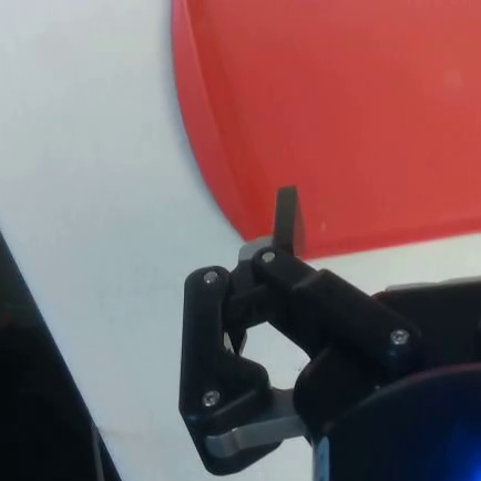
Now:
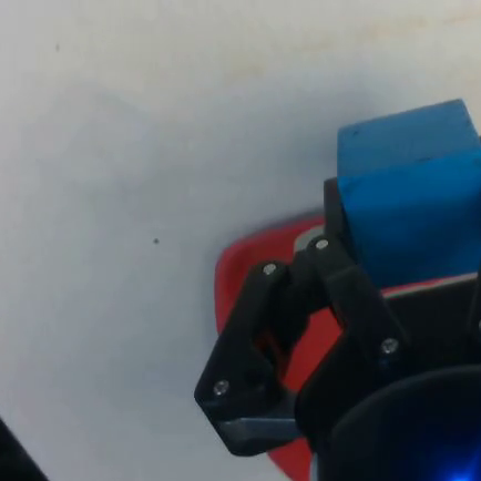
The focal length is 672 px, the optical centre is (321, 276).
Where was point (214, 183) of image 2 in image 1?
out of view
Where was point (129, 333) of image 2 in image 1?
[86, 40]
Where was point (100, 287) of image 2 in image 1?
out of view
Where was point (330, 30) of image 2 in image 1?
out of view
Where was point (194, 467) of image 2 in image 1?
[131, 202]
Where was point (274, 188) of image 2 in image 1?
out of view
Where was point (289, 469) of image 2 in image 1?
[221, 193]
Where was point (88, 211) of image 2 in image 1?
out of view
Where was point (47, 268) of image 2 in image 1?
out of view
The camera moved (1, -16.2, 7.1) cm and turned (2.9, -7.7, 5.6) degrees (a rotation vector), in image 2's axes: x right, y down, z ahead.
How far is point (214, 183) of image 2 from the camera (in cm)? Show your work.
In image 1: out of view, so can't triangulate
Depth ≈ 36.4 cm
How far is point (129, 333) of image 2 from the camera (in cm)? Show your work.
In image 1: (86, 40)
Lens distortion: small
With the camera's turn undone = (86, 40) rotated by (-2.9, 7.7, -5.6) degrees = (167, 104)
Disparity in y = 104 − 333 = -229 px
Pixels from centre = 104 − 276 = -172 px
Depth = (focal length × move down − pixels from centre × move ahead) / disparity = (672 × (-16.2) − (-172) × 7.1) / (-229) = (-10886.4 − (-1221.2)) / (-229) = -9665.2 / (-229) = 42.2 cm
